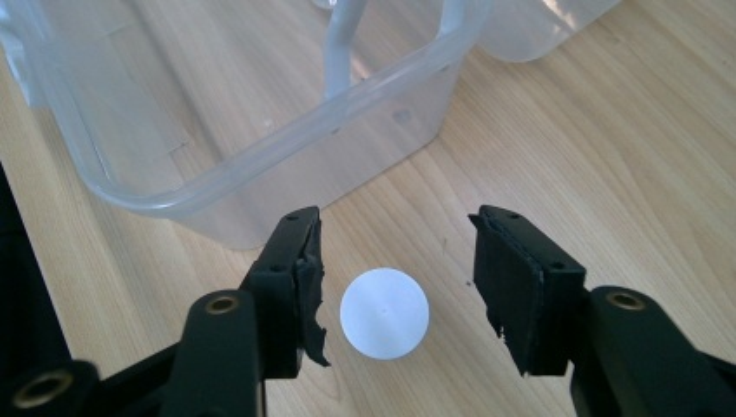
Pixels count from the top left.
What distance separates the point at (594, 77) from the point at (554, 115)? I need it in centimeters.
4.5 centimeters

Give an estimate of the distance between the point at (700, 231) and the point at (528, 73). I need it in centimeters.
14.8 centimeters

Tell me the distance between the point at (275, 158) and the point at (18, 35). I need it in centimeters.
13.6 centimeters

